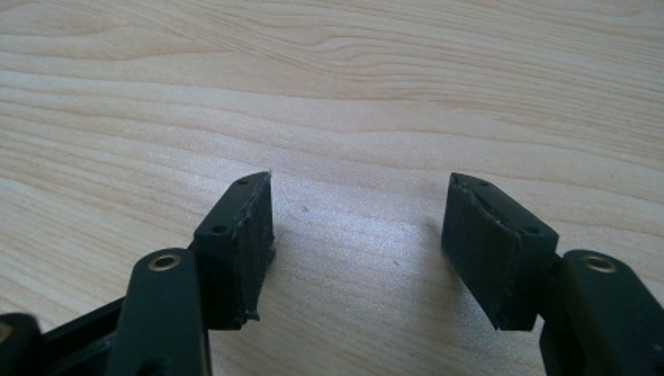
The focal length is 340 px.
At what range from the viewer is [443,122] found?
0.434ft

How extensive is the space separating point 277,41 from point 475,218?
0.121m

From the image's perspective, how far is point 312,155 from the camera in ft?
0.409

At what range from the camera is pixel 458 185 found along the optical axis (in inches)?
3.45

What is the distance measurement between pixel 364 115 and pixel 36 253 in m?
0.119

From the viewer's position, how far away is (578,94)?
0.140 metres

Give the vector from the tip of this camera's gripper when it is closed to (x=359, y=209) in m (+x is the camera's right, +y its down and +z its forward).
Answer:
(0.001, 0.001, 0.002)

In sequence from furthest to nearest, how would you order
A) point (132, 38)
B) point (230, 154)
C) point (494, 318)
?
point (132, 38) → point (230, 154) → point (494, 318)

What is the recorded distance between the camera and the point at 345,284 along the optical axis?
102 millimetres

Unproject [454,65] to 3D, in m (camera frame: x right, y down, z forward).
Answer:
(0.054, -0.054, 0.148)

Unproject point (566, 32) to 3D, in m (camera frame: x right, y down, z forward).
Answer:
(0.111, -0.074, 0.160)

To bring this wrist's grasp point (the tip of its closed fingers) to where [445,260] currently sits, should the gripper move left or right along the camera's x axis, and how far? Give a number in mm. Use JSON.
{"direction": "right", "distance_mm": 27}

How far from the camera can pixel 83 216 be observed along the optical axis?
0.368ft

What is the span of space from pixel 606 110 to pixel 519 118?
3.7 cm

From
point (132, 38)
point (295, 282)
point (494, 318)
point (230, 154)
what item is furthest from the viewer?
point (132, 38)

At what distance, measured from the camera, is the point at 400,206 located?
115mm

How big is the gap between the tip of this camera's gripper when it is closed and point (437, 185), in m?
0.030

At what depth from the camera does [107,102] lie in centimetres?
13.7

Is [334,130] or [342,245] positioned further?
[334,130]

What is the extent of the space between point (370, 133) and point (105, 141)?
0.328ft

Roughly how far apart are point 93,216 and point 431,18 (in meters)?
0.166

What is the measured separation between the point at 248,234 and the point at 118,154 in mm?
83

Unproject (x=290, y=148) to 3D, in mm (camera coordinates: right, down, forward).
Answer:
(-15, -15, 126)

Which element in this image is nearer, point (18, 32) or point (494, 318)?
point (494, 318)

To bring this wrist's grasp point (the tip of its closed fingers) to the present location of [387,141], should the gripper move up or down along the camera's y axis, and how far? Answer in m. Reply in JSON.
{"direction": "up", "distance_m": 0.024}

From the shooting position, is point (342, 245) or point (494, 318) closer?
point (494, 318)

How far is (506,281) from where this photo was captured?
0.226ft
